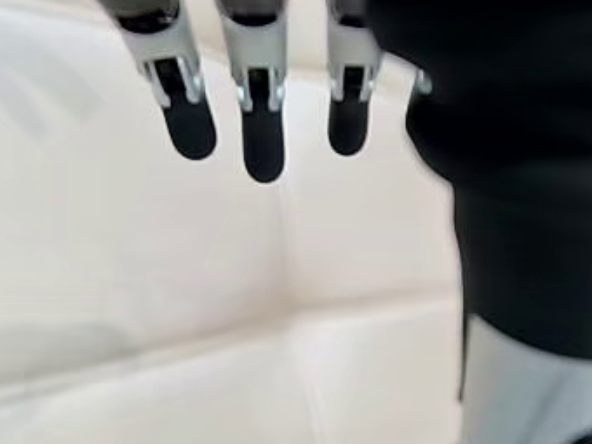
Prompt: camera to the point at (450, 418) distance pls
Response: Close to 434 mm.

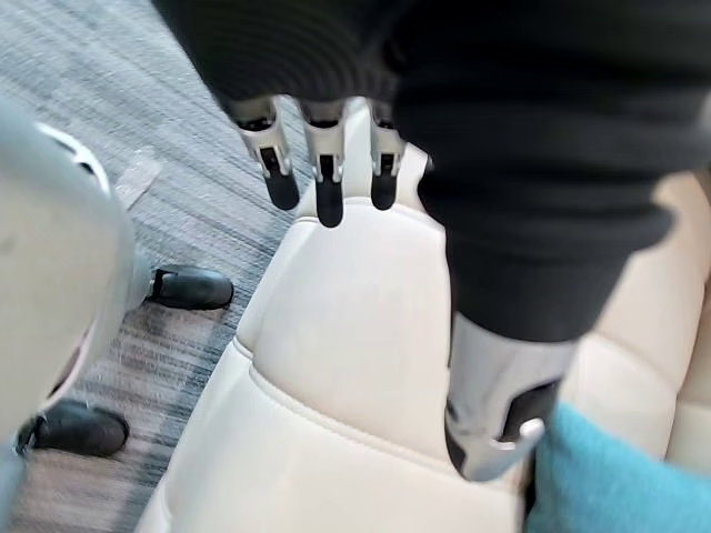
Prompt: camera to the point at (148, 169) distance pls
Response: Close to 546 mm.

